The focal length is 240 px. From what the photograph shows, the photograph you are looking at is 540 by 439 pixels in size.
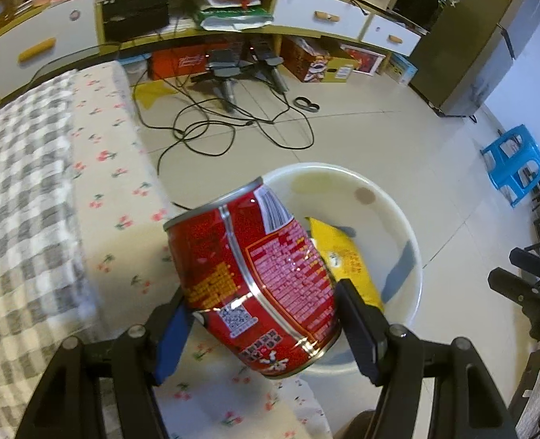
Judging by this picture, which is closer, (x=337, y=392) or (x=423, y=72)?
(x=337, y=392)

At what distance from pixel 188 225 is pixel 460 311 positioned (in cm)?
82.7

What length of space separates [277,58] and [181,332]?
0.873 meters

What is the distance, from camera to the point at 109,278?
132 millimetres

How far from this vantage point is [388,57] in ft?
3.364

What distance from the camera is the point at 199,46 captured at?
633 millimetres

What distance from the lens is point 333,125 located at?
0.757m

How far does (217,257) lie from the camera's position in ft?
0.275

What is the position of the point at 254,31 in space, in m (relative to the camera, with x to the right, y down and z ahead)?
(-0.047, -0.619, 0.626)

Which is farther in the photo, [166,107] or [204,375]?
[166,107]

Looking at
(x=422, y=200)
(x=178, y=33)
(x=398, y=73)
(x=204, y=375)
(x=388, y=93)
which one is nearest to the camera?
(x=204, y=375)

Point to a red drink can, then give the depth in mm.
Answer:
(252, 277), 83 mm

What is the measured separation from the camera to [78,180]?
15.5cm

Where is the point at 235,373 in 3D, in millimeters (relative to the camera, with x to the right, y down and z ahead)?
(-20, 93, 125)

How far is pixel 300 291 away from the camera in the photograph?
8.9cm

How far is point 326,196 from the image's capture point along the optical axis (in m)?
0.253

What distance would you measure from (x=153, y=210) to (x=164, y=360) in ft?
0.397

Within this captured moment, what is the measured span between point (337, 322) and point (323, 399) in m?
0.430

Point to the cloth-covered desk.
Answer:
[38,210]
